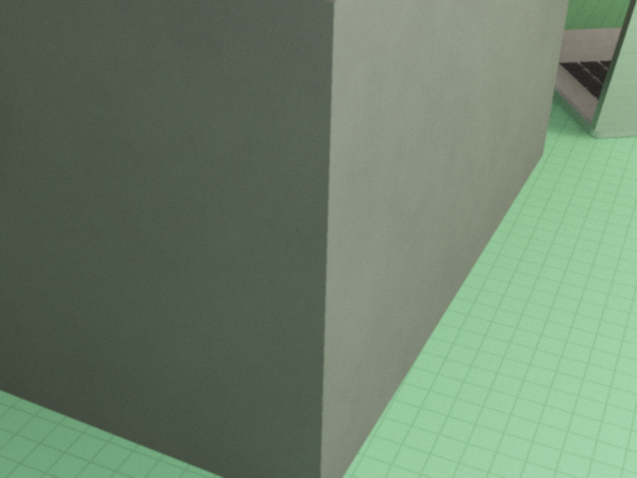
> Checking: how far is the spot at <548, 150> from my camera right now?
685mm
> Checking: how far is the spot at <523, 143> from my camera right now?
598mm
> Checking: how far is the spot at <327, 386> from my camera right now?
355mm
> Checking: how far is the spot at <242, 137> from my camera right now?
310mm
> Checking: how far is the spot at <255, 184> from my camera right now?
317mm
> Checking: how far is the spot at <295, 447> from my camera right now?
374mm
